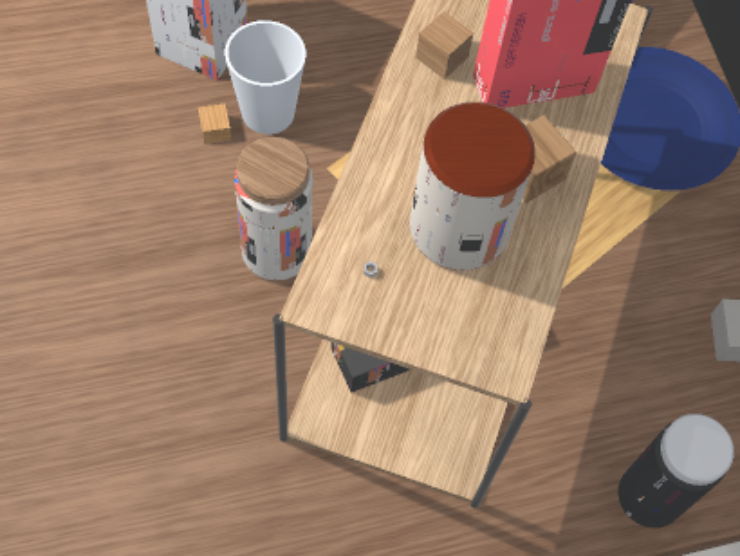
The distance of the plate at (672, 123) from the jar at (675, 470) is about 46 centimetres.
Seen from the camera, of the jar at (675, 470) and the plate at (672, 123) the further one is the plate.
Seen from the camera, the spot at pixel (652, 127) lies at a depth of 120 centimetres.
Between the spot at pixel (634, 432) and the spot at pixel (630, 100), the one that lies farther from the camera is the spot at pixel (630, 100).
The 3D distance between the spot at pixel (71, 457) and the spot at pixel (213, 145) comes to 35 centimetres.
